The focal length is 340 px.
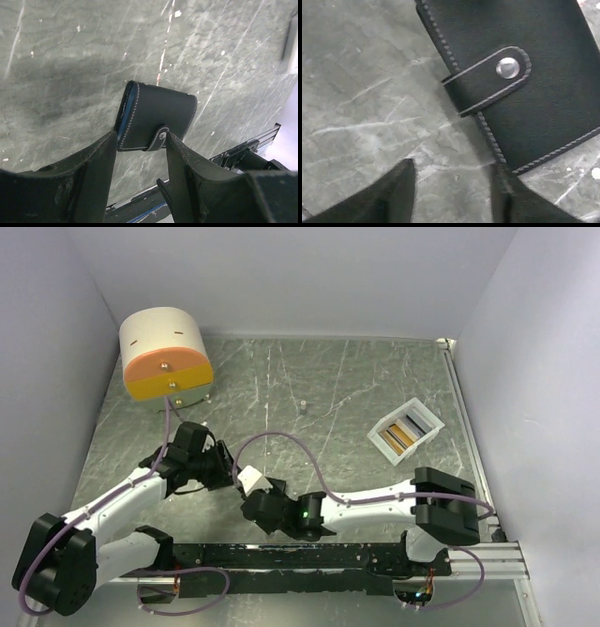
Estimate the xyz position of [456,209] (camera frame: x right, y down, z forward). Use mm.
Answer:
(3, 55, 191)

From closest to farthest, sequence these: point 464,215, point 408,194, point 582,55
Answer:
1. point 408,194
2. point 582,55
3. point 464,215

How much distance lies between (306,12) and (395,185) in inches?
4.34

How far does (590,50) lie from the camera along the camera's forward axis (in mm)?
174

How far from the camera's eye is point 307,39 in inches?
6.94

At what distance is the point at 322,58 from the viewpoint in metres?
0.18

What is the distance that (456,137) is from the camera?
18.8cm

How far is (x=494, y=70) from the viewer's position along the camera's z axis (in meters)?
0.17

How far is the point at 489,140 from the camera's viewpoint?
17.2 cm

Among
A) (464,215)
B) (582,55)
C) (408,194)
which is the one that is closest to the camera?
(408,194)

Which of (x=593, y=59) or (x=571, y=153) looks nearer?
(x=593, y=59)

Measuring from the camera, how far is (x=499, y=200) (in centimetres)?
10.8

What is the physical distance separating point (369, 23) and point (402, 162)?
0.08 m

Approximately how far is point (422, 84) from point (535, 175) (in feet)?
0.27

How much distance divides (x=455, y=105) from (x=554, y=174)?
0.07 m

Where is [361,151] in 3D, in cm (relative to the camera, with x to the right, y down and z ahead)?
(-4.7, 2.1, 18.3)

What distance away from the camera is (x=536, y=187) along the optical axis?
19.5cm

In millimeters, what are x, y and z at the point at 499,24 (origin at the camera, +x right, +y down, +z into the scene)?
(23, -41, 165)

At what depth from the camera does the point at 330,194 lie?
18.3cm

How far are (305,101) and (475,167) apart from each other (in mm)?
96

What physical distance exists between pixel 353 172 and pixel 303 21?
0.265ft

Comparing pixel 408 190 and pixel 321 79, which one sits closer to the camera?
pixel 408 190
